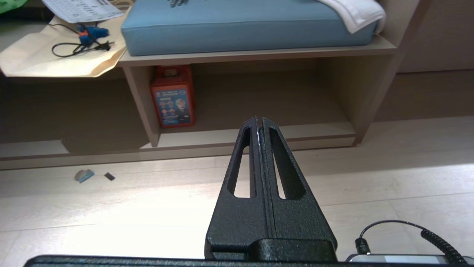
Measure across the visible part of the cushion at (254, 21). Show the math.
Real size ≈ 59.1 cm
Opposite edges: (121, 28), (341, 18)
Size in pixels = √((341 - 121)² + (28 - 18)²) = 220 px
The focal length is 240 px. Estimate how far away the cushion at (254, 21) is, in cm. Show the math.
Distance = focal length × real size / size in pixels = 240 × 59.1 / 220 = 64.5 cm
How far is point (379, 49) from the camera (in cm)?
71.0
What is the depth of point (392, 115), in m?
1.14
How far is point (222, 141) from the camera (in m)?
0.92
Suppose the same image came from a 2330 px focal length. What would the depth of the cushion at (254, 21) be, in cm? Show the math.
Distance = focal length × real size / size in pixels = 2330 × 59.1 / 220 = 625.9 cm
